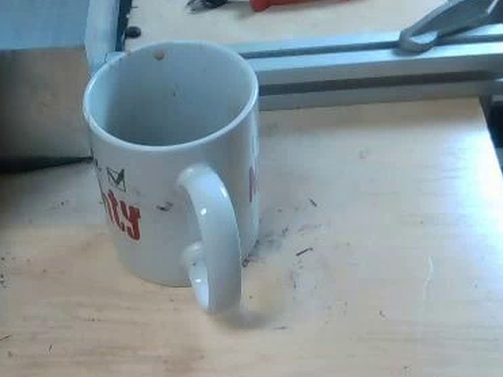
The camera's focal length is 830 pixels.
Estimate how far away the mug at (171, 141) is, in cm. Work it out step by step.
Real size ≈ 12.6 cm
Opposite edges: (171, 41), (171, 285)
Size in pixels = 285 - 41 = 244 px
Depth = focal length * real size / size in pixels = 830 * 12.6 / 244 = 42.9 cm
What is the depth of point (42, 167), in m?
0.52
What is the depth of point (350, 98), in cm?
51.8
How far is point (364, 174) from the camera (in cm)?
48.3
